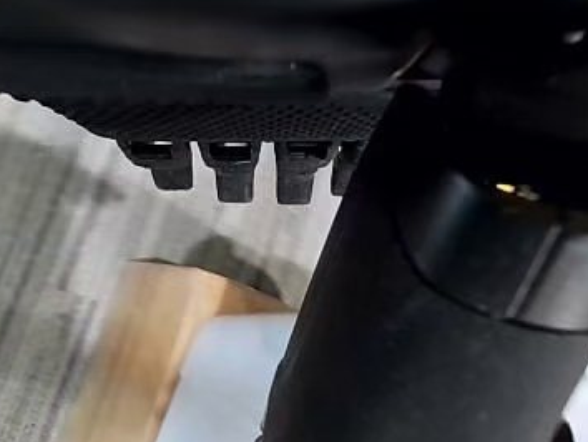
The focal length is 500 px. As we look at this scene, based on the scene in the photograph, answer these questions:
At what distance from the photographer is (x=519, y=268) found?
55 mm

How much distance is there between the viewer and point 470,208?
55mm

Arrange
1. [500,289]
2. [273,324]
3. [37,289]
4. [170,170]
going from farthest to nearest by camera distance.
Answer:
1. [37,289]
2. [273,324]
3. [170,170]
4. [500,289]

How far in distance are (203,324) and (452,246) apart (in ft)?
1.473

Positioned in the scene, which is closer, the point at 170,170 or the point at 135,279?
the point at 170,170

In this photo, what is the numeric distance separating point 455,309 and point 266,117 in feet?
0.156

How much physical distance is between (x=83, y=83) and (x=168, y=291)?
1.596ft

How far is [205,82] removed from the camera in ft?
0.204

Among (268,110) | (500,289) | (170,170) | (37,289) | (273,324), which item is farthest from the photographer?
(37,289)

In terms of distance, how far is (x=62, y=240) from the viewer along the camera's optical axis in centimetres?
57.2

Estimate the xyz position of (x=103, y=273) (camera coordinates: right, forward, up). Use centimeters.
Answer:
(-23.2, 60.2, -6.5)

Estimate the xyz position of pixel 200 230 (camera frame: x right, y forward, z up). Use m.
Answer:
(-0.130, 0.687, -0.014)

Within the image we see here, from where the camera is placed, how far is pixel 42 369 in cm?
55.9

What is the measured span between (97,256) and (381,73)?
23.40 inches

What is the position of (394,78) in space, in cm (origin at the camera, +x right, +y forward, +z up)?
(1.2, 6.2, 1.7)

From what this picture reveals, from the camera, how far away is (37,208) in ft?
1.819

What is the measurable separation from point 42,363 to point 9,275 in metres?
0.108

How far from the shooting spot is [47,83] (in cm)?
6.3

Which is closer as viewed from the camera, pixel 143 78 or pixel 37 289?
pixel 143 78

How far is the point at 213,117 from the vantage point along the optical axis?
0.088 metres

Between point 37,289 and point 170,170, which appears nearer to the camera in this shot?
point 170,170

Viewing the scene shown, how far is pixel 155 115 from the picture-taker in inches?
3.41
